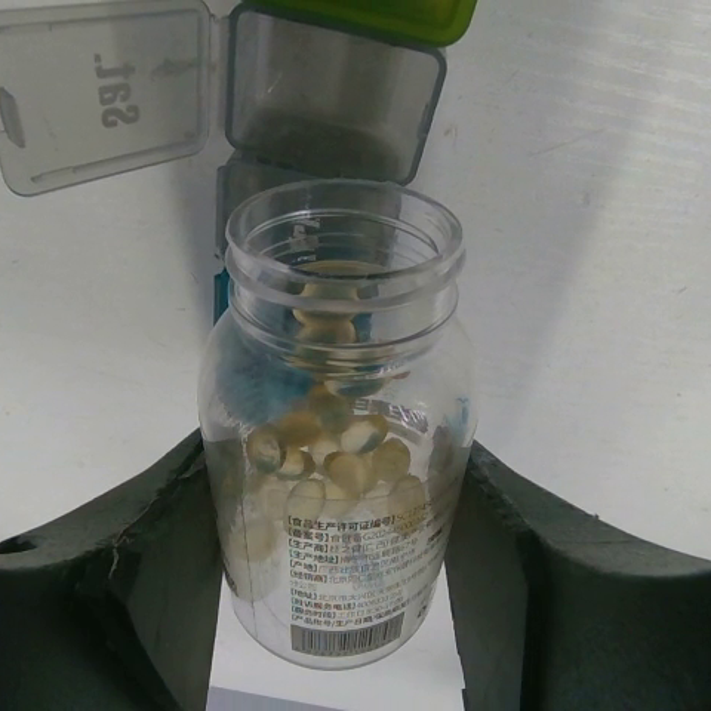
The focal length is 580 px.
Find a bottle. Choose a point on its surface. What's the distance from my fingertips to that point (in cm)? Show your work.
Where the fingertips would meet: at (337, 431), depth: about 14.9 cm
Bottle: at (338, 414), depth: about 9.0 cm
Forward = object depth - fingertip depth = 9.0 - 14.9 = -5.9 cm
Right of the fingertips: about 0.0 cm
Down from the fingertips: about -1.0 cm
Distance = sqrt(forward^2 + right^2 + down^2) = sqrt((-5.9)^2 + 0.0^2 + (-1.0)^2) = 6.0 cm
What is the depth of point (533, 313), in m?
0.163
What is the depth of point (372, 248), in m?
0.107
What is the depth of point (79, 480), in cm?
28.4
